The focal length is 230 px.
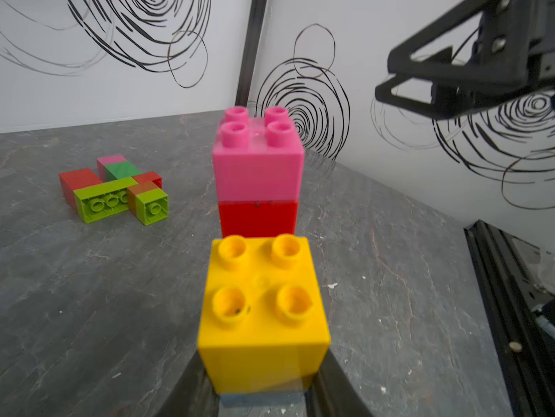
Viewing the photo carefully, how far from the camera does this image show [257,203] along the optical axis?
0.091m

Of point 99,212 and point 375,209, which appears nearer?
point 99,212

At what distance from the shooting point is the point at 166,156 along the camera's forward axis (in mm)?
415

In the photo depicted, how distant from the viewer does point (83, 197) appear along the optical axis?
0.780 feet

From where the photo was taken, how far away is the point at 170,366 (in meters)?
0.175

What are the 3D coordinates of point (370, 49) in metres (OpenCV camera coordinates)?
(0.223, -0.362, 0.589)

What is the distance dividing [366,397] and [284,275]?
20.4 centimetres

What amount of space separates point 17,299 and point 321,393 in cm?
24.8

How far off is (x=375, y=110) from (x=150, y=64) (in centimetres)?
54.7

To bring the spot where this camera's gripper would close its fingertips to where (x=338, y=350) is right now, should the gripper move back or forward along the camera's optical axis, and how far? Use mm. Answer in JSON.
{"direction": "forward", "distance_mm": 136}

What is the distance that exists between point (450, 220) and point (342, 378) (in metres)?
0.626

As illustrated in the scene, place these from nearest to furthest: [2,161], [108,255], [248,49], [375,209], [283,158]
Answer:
[283,158], [108,255], [2,161], [375,209], [248,49]

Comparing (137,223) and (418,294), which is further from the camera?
(418,294)

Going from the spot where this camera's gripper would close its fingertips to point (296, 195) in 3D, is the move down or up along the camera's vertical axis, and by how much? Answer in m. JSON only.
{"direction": "up", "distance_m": 0.055}

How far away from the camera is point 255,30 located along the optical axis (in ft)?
2.252

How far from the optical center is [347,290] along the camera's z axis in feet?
0.972

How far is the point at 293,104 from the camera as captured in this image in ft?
2.371

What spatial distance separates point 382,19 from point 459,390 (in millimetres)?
659

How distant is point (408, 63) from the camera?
19.0 cm

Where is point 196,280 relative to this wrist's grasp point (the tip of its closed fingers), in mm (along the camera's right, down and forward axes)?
(-78, 20, 144)

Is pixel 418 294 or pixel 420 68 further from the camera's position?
pixel 418 294

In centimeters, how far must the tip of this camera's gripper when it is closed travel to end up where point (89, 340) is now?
16.4

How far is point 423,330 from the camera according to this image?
0.285 meters

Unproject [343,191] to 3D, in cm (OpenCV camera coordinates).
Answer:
(14.0, -3.4, 52.0)

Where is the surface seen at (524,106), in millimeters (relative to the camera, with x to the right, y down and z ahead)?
(487, -189, 502)

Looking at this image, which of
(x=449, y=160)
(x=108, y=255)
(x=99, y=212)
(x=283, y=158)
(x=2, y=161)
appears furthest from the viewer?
(x=449, y=160)

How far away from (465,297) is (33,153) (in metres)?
0.654
